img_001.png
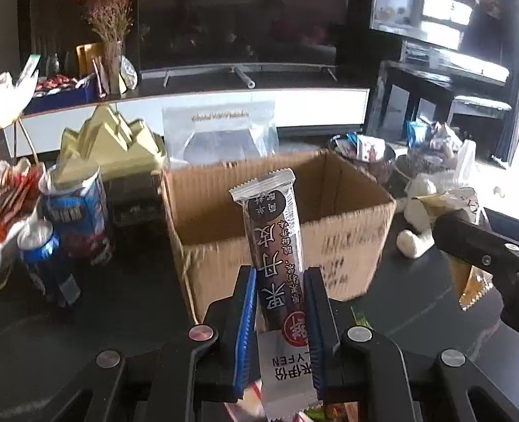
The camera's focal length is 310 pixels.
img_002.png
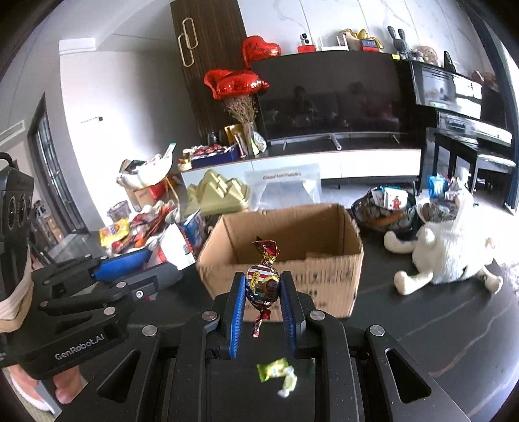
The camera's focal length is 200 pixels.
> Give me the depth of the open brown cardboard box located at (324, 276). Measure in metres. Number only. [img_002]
0.245
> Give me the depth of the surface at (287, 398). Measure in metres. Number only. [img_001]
0.105
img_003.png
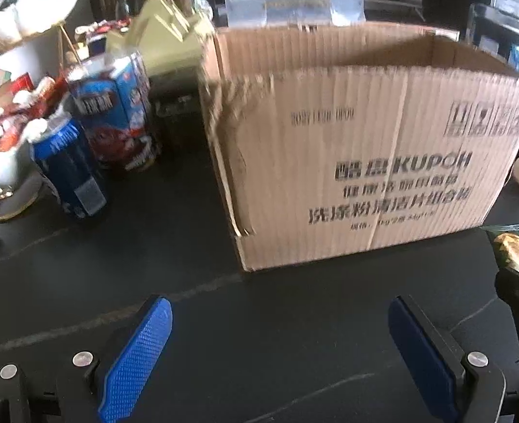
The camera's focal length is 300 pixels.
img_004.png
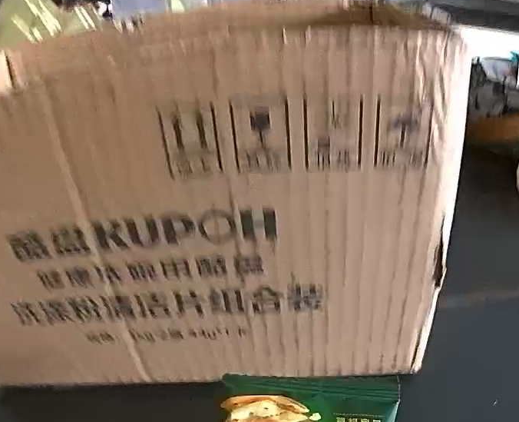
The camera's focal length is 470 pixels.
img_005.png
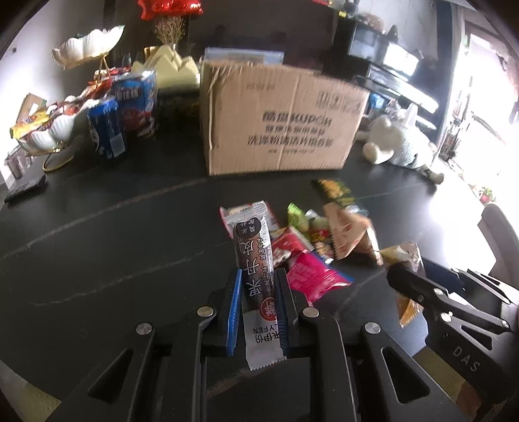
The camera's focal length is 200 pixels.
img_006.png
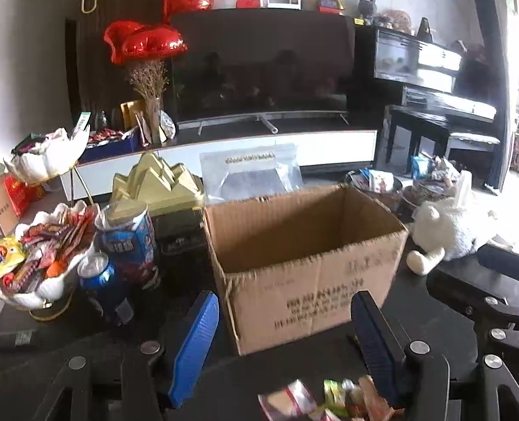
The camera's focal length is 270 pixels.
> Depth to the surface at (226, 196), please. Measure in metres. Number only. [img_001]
0.399
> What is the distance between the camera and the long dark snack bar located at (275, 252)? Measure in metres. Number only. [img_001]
0.127
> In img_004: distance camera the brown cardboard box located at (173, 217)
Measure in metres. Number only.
0.160
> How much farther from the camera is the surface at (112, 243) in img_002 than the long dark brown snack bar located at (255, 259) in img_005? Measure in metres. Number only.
0.369
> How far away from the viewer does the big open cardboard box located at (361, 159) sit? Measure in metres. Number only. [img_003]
0.162
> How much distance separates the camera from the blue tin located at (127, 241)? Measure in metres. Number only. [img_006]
0.369
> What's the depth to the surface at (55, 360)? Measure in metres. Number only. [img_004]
0.205
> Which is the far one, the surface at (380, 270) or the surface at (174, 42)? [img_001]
surface at (174, 42)
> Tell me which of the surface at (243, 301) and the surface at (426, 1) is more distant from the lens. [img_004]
surface at (426, 1)
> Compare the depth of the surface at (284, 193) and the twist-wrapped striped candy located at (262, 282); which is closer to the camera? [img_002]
twist-wrapped striped candy located at (262, 282)
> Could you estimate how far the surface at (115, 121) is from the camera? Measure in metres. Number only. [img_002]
1.746
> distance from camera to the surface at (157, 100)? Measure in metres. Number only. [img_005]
0.327
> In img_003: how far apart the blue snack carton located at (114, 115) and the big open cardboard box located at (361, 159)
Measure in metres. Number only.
0.262
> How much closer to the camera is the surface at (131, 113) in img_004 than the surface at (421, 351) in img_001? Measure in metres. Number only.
0.178
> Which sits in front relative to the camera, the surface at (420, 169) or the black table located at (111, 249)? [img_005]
black table located at (111, 249)
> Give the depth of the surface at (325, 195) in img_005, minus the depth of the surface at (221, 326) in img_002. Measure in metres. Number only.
0.211
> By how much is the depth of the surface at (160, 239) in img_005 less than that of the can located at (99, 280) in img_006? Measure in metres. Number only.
0.112
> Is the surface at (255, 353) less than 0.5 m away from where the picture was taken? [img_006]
yes
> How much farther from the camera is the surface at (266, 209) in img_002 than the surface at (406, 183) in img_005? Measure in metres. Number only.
0.184
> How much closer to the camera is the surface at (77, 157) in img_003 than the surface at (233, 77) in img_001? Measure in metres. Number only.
1.261
